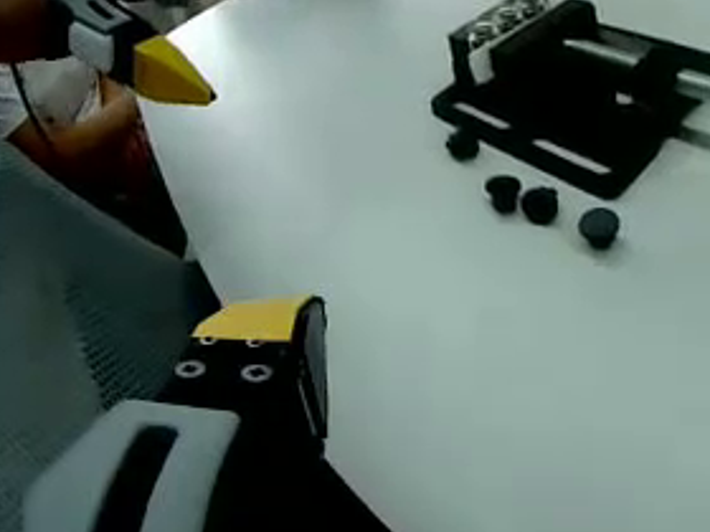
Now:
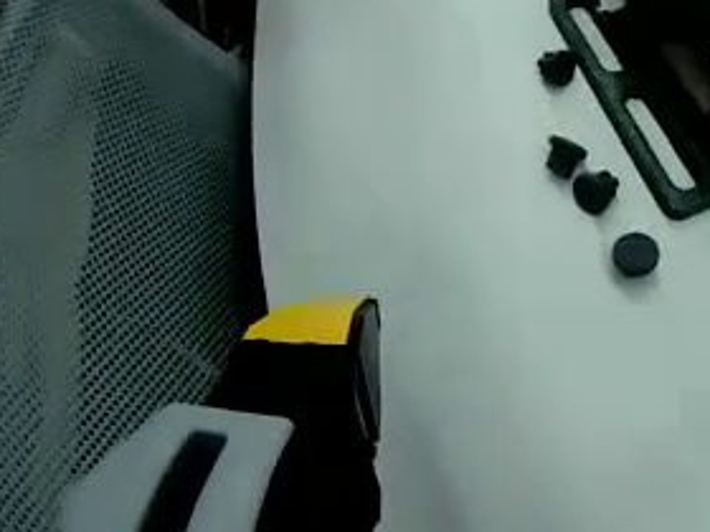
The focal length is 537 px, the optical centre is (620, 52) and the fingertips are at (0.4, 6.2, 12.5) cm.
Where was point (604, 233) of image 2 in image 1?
[563, 230]
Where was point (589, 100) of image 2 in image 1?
[500, 156]
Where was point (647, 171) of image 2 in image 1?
[572, 177]
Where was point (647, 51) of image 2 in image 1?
[526, 106]
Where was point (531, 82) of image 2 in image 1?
[446, 163]
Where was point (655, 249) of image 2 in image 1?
[613, 215]
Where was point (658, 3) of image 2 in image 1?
[519, 57]
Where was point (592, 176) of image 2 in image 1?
[534, 192]
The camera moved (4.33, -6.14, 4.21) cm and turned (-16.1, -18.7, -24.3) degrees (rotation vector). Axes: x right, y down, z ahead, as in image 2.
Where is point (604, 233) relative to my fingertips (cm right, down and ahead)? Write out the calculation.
Same point in image 1: (563, 230)
Lens distortion: small
Corrected for the turn = (563, 230) rotated by (16.1, 18.7, 24.3) degrees = (700, 75)
Parallax in y = 75 - 233 = -158 px
Pixels from centre = 75 - 52 = 23 px
Depth = (focal length * move down - pixels from centre * move ahead) / parallax = (537 * (-6.14) - 23 * 4.21) / (-158) = (-3297.18 - 96.83) / (-158) = -3394.01 / (-158) = 21.5 cm
Right of the camera ~ -0.7 cm
Down from the camera ~ 7.6 cm
From the fingertips = (right, down, depth) - fingertips = (-0.7, 7.6, 21.5) - (0.4, 6.2, 12.5) = (-1.1, 1.4, 9.0) cm
Would closing now pinch that exact spot? no
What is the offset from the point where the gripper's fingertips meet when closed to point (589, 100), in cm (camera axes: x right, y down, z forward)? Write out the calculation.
Same point in image 1: (500, 156)
Lens distortion: small
Corrected for the turn = (500, 156) rotated by (16.1, 18.7, 24.3) degrees = (674, -14)
Parallax in y = -14 - 100 = -114 px
Pixels from centre = -14 - 52 = -66 px
Depth = (focal length * move down - pixels from centre * move ahead) / parallax = (537 * (-6.14) - (-66) * 4.21) / (-114) = (-3297.18 - (-277.86)) / (-114) = -3019.32 / (-114) = 26.5 cm
Right of the camera = (x - centre x) * depth / focal length = (589 - 620) * 26.5 / 537 = -1.5 cm
Down from the camera = (y - centre y) * depth / focal length = (100 - 52) * 26.5 / 537 = 2.4 cm
From the fingertips = (right, down, depth) - fingertips = (-1.5, 2.4, 26.5) - (0.4, 6.2, 12.5) = (-1.9, -3.8, 14.0) cm
Would closing now pinch that exact spot? no
